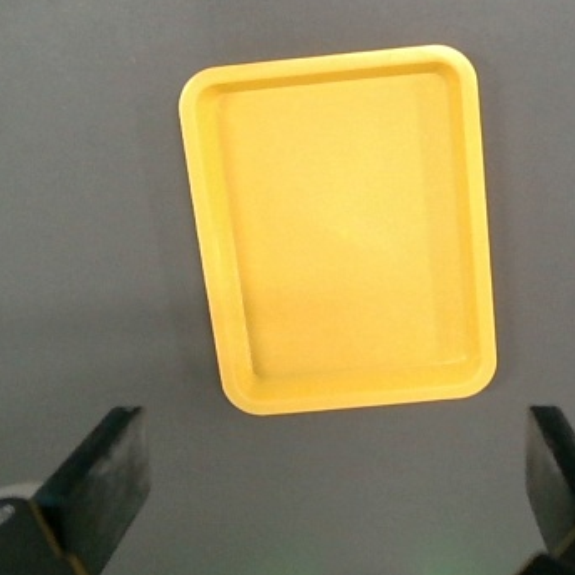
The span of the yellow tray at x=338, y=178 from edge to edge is 26.3 cm.
